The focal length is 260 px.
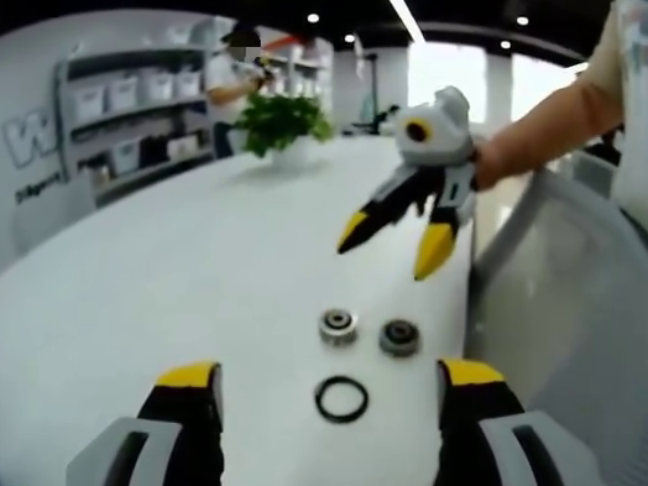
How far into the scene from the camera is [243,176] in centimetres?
93.5

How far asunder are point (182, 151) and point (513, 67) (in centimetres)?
542.7

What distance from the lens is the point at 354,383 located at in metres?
0.22

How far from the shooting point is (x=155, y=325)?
0.929 ft

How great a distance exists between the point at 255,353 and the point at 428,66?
532.2 cm

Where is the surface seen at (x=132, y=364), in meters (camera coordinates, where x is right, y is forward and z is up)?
(-0.225, 0.224, -0.143)

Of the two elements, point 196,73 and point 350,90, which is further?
point 350,90

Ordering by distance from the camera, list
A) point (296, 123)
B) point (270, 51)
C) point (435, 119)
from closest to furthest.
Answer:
point (435, 119) → point (296, 123) → point (270, 51)

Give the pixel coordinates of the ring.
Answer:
(340,400)

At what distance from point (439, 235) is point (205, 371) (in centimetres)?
18.6

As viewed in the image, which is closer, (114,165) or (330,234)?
(330,234)

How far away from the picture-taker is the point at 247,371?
234 millimetres

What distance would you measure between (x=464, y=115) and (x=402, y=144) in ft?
0.24

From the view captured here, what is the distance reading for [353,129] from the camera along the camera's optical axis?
208.9cm

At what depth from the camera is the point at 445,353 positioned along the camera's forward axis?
0.24 m

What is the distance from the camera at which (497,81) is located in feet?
10.86

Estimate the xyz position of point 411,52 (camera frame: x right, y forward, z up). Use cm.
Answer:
(165.7, 382.6, 360.8)

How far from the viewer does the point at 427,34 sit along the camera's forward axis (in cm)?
348.9
